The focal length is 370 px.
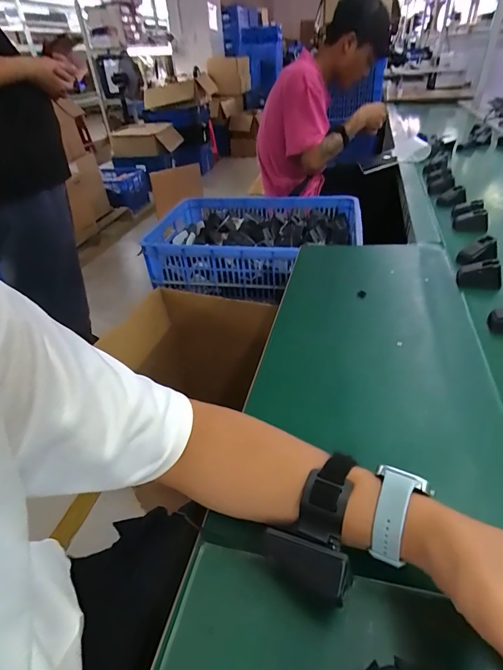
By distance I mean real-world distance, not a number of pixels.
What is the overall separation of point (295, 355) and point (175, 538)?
336mm

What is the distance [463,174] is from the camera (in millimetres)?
1748

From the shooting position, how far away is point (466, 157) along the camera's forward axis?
1618 mm

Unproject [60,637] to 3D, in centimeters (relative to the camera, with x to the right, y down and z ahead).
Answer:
(-17.4, 27.5, 33.5)

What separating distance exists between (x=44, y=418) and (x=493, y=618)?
0.963 ft

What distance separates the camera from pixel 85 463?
0.277 metres

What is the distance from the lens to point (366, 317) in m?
0.618

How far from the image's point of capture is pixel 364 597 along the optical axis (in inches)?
11.71

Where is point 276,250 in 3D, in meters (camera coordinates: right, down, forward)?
(0.061, -0.207, 0.901)

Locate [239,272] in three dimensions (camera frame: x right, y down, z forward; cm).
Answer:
(-3.3, -16.8, 98.8)

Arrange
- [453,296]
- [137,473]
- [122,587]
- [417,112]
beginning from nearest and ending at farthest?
[137,473] < [122,587] < [453,296] < [417,112]

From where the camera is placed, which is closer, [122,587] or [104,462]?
[104,462]

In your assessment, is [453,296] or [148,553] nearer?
[148,553]

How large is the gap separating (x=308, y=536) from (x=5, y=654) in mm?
225

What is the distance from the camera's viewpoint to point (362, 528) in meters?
0.283

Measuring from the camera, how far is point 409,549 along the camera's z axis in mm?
265

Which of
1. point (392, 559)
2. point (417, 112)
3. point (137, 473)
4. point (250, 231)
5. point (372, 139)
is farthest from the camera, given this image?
point (417, 112)

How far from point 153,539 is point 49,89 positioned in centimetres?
120.1

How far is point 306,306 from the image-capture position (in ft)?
2.272

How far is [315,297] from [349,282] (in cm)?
6.7

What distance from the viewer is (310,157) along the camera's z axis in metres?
1.324

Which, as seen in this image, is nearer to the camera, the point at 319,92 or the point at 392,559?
the point at 392,559

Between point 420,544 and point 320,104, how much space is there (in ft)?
4.690
